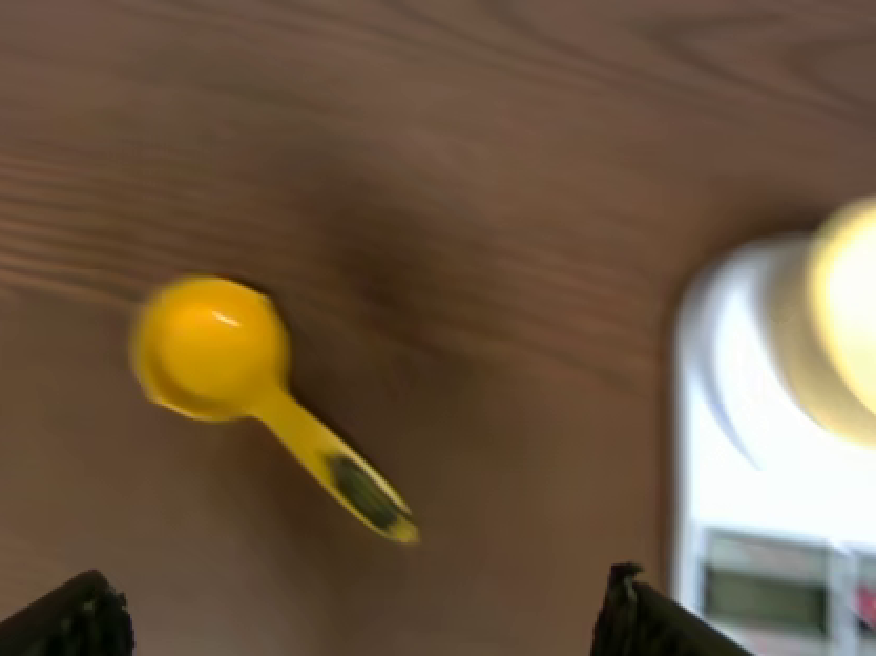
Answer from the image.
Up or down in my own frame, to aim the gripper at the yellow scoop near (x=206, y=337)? Down
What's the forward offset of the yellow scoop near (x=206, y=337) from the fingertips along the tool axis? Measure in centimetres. 21.7 centimetres
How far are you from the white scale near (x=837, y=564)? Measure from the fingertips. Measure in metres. 0.311 metres
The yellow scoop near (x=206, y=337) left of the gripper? Yes
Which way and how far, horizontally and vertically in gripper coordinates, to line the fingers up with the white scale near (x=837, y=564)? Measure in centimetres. 21.7 centimetres right; 14.2 centimetres down
